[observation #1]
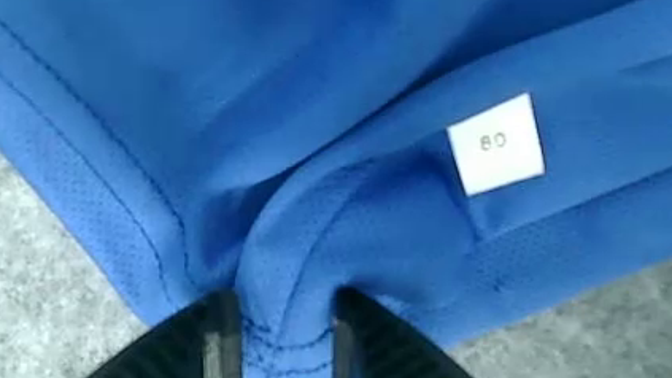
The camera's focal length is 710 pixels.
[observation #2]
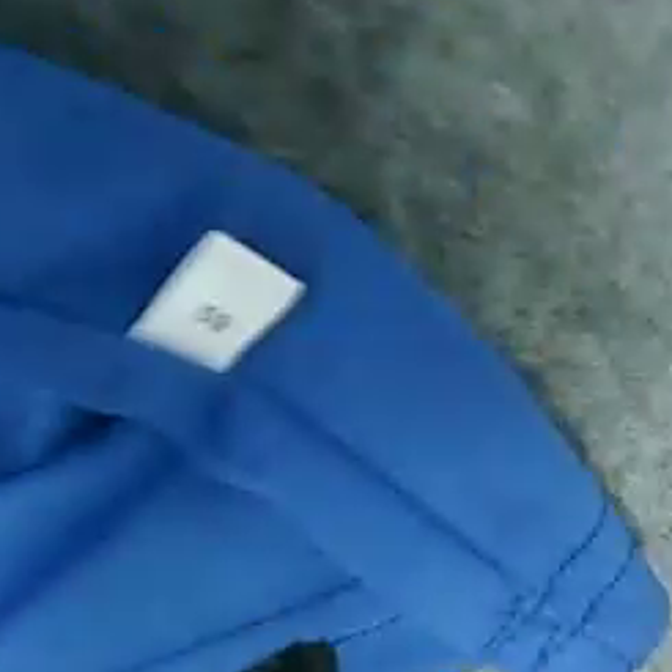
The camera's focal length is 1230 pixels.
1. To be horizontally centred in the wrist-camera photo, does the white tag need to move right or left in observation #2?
right
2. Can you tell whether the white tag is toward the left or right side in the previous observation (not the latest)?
right
